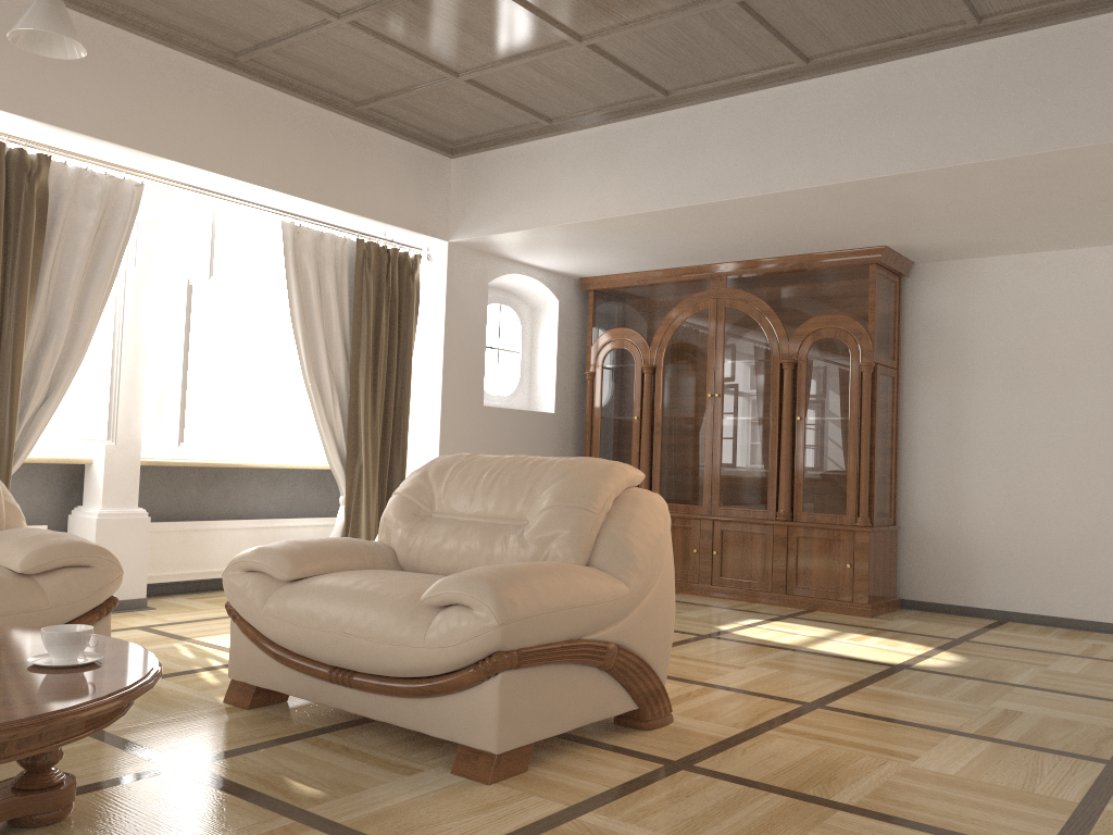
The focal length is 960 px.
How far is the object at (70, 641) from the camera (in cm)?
212.8
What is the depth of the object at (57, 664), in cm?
213.1
